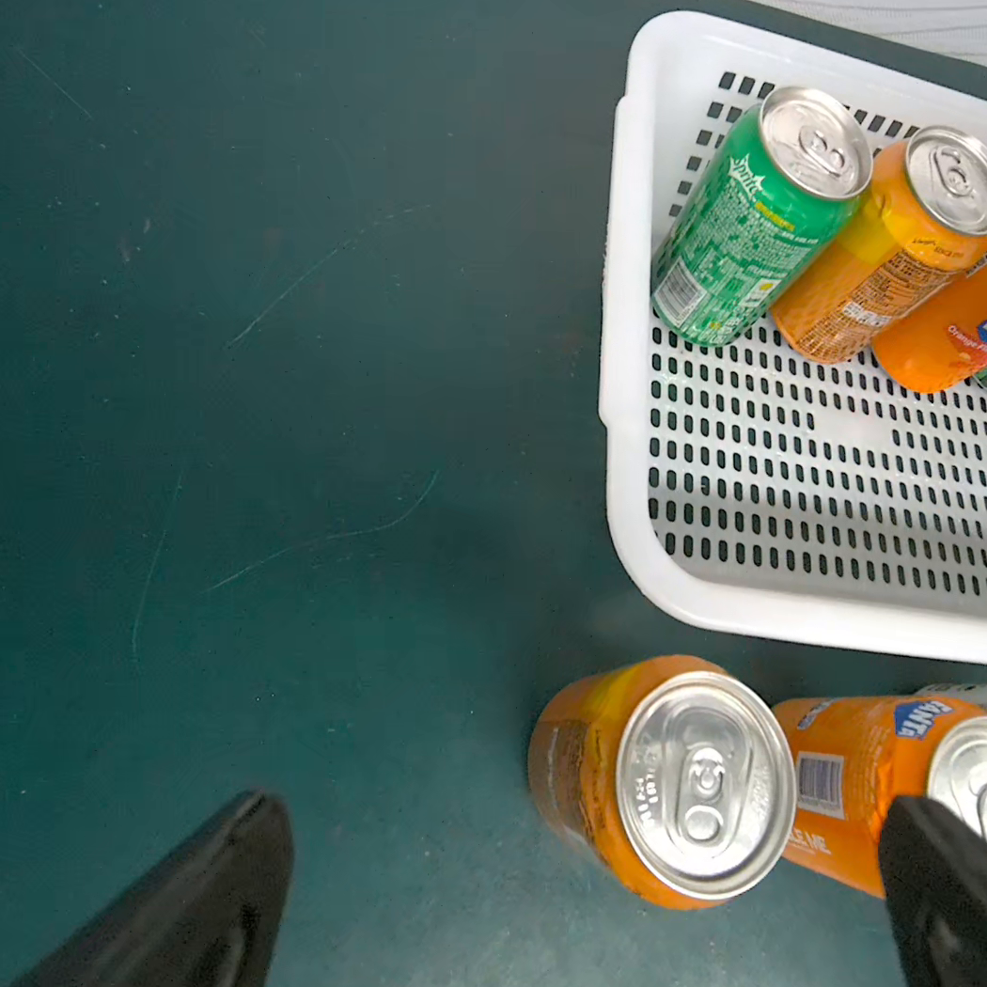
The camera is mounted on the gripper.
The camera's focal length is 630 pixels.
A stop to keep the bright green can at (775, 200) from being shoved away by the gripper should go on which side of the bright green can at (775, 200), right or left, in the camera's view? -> Right.
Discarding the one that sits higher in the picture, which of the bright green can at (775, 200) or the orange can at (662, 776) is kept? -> The orange can.
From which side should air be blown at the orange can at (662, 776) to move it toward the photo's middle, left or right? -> Right.
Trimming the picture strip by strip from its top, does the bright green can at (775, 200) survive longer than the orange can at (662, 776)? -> No.
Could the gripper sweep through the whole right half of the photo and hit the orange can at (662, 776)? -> Yes.
